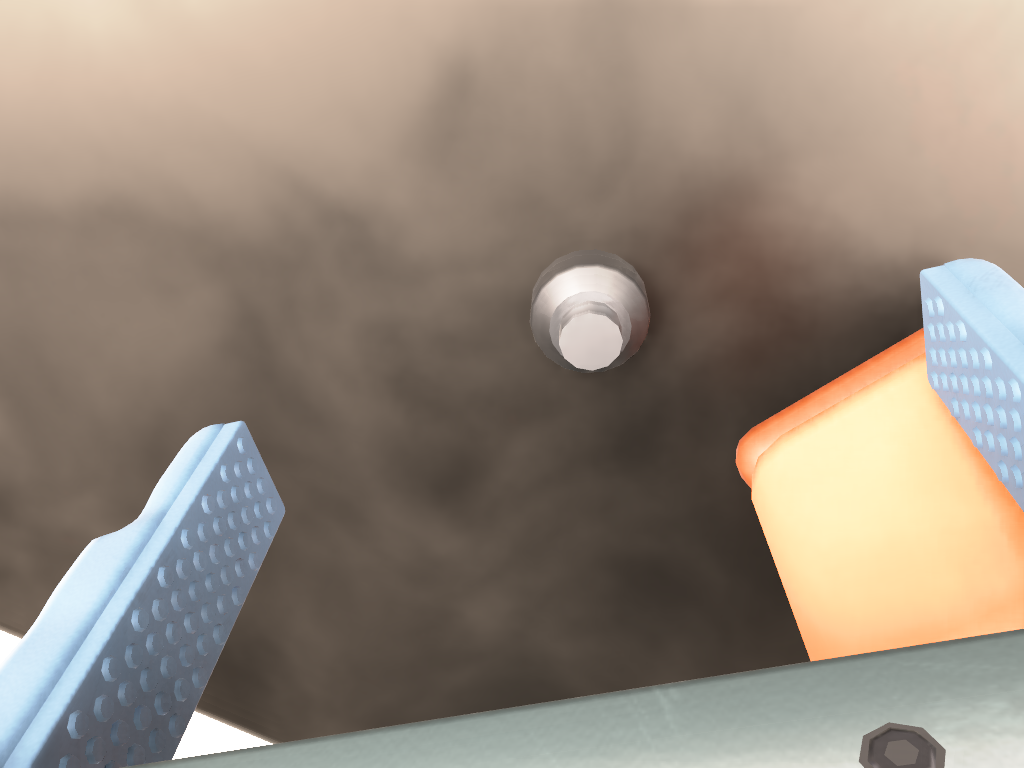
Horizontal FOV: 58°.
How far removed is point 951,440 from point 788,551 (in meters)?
0.030

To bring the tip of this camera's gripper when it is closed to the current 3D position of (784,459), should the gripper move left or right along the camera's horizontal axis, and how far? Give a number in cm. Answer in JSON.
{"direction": "right", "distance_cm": 3.7}

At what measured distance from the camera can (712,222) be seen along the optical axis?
18.0cm

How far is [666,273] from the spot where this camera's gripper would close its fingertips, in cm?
4.6

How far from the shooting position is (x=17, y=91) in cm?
17.5

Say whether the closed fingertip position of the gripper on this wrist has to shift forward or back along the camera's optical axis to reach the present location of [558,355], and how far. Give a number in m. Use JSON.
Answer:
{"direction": "forward", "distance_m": 0.031}

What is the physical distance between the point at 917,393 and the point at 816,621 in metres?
0.042

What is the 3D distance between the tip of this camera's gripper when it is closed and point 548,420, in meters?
0.051

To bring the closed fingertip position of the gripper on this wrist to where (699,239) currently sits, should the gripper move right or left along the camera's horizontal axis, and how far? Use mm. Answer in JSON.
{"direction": "right", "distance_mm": 27}

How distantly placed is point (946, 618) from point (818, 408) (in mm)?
63

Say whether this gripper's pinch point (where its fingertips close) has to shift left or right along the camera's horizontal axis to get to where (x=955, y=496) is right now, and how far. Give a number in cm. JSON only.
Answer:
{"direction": "right", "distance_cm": 5.4}

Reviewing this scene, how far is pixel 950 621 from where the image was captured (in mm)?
121

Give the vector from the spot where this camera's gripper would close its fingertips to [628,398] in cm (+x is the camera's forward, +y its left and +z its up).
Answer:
(4.7, -1.5, 0.0)

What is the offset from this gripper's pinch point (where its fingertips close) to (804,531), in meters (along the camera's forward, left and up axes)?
(-0.005, -0.037, -0.021)

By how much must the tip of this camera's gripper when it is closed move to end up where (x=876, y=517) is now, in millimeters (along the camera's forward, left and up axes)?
(-13, -45, -18)

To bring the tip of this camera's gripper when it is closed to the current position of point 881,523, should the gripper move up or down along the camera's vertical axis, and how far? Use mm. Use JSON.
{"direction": "down", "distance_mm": 18}

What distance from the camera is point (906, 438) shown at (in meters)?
0.146

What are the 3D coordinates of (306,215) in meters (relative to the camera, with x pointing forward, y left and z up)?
(0.184, 0.041, 0.034)

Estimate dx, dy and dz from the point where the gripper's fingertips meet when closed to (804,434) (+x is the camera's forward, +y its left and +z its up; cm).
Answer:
(0.9, -4.1, -0.6)

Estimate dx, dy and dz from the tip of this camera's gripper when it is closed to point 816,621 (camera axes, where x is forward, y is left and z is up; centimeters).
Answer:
(-1.6, -3.5, -3.3)
